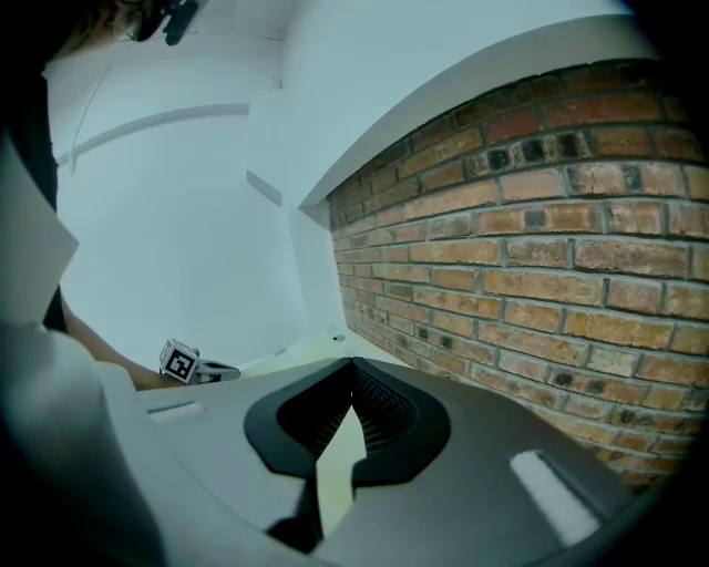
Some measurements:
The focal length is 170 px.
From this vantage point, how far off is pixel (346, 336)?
Approx. 32.5 inches
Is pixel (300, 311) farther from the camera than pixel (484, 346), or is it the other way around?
Pixel (300, 311)
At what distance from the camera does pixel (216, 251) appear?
Approx. 26.6 inches
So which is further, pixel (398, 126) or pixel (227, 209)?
Pixel (227, 209)
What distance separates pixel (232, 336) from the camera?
Approx. 28.5 inches
